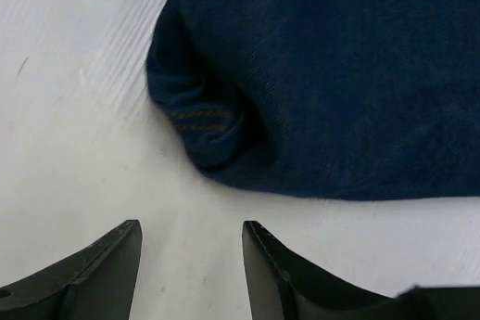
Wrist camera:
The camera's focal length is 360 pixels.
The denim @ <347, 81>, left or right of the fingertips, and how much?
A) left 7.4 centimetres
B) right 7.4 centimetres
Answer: B
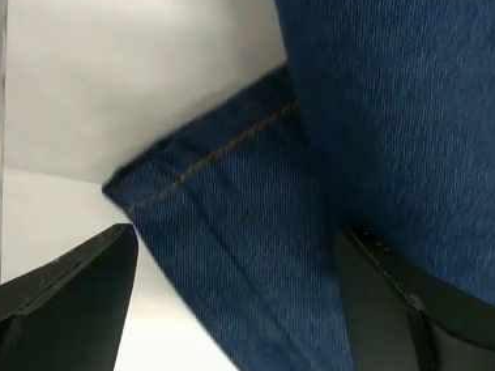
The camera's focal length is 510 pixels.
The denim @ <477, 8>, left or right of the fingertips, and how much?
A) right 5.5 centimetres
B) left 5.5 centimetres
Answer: A
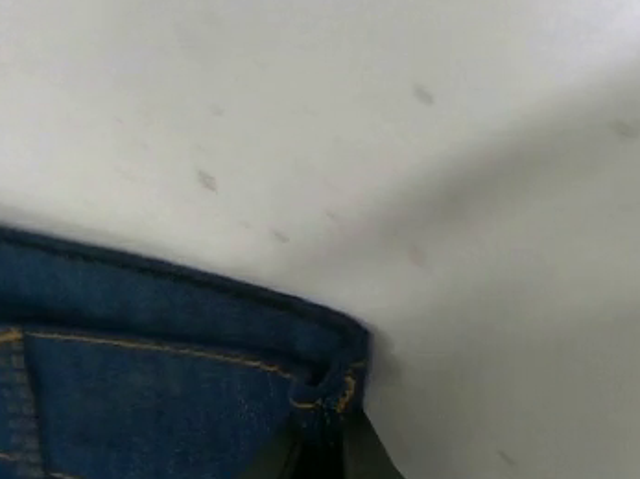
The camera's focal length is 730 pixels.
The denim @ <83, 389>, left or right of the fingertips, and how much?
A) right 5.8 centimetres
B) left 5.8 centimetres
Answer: B
